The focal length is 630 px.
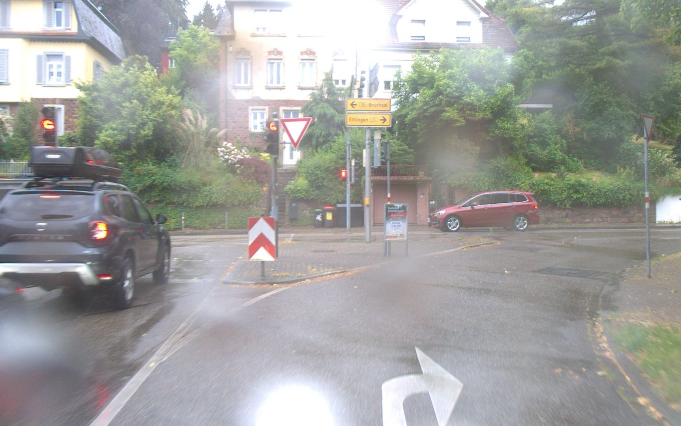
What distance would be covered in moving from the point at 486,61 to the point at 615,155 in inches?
412

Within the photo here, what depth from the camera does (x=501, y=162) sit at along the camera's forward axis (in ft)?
109

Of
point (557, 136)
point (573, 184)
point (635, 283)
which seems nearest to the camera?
point (635, 283)

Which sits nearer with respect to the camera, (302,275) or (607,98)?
(302,275)

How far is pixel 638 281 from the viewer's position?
36.6 feet

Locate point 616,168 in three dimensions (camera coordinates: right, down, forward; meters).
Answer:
(16.69, -2.55, 38.15)

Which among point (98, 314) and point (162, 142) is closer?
point (98, 314)

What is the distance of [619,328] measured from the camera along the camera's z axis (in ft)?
22.0

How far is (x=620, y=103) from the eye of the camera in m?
38.6

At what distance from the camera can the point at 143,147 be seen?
112 feet

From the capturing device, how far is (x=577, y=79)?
3890 cm

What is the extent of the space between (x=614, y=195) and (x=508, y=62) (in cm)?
1266

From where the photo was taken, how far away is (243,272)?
37.9 ft

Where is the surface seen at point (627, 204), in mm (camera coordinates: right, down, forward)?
(15374, -433, 33718)

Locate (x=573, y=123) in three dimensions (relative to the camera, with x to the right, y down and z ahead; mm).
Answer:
(14092, -5141, 38127)

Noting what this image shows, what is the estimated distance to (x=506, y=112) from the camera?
1375 inches

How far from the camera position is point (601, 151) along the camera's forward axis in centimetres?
4007

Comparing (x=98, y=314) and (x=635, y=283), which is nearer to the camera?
(x=98, y=314)

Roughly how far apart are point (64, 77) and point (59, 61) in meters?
1.09

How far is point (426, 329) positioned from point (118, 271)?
3.99m

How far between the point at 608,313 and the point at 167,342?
15.9 feet

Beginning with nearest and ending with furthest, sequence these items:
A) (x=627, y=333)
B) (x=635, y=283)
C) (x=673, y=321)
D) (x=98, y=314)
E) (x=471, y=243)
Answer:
(x=627, y=333) → (x=673, y=321) → (x=98, y=314) → (x=635, y=283) → (x=471, y=243)

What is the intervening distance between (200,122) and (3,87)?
13.8 m
